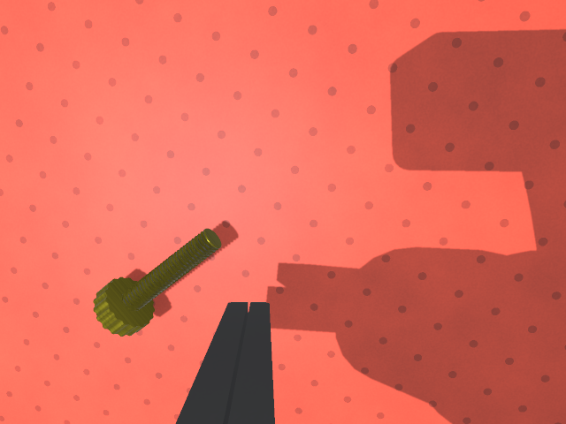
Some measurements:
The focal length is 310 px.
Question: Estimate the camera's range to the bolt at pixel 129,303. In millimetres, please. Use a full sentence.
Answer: The distance between the lens and the bolt at pixel 129,303 is 125 millimetres.

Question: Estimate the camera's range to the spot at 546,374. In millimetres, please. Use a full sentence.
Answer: The distance between the lens and the spot at 546,374 is 130 millimetres.

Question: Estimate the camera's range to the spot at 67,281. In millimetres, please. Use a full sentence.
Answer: The distance between the lens and the spot at 67,281 is 144 millimetres.

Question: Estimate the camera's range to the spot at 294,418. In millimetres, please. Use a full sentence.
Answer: The distance between the lens and the spot at 294,418 is 145 millimetres.

